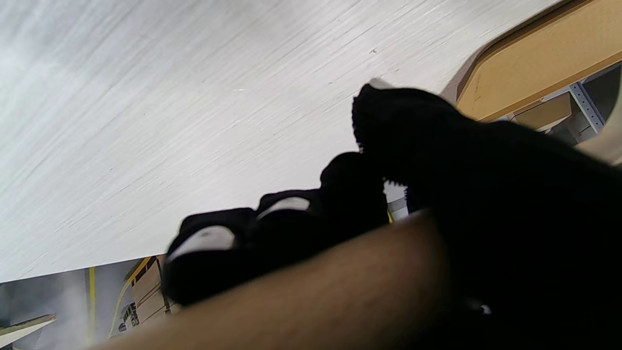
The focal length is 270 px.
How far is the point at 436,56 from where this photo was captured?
220mm

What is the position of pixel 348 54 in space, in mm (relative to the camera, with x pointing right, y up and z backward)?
(22, 84, -187)

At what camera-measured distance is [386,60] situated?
0.205 m

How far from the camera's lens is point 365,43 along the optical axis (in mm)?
181

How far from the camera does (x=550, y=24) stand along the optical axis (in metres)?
0.223

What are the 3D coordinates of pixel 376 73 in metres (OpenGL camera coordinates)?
(0.048, 0.082, -0.216)

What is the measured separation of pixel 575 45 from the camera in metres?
0.268

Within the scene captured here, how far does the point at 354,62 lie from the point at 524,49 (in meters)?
0.185

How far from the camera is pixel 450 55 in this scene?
0.738 ft

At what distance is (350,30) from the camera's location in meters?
0.166

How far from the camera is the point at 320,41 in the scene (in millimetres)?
169

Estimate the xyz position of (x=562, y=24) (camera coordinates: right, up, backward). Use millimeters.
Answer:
(216, 132, -229)

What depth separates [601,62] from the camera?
314 mm
